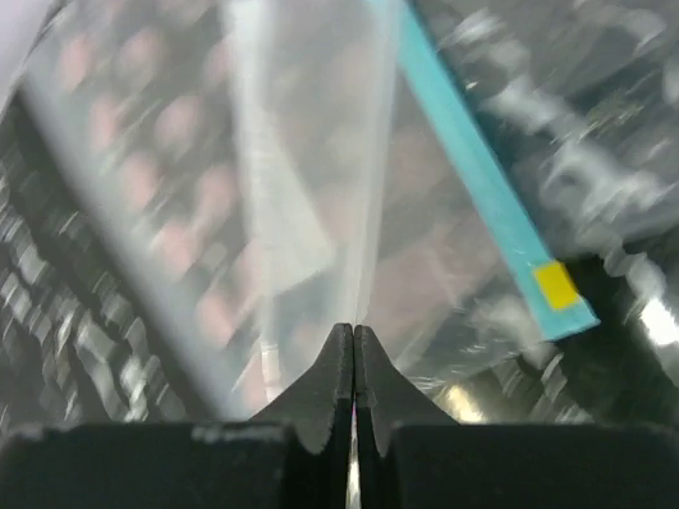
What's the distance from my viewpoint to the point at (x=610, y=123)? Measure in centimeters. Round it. 16 centimeters
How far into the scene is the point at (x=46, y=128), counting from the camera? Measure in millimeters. 301 millimeters
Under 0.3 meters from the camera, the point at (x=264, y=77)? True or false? true
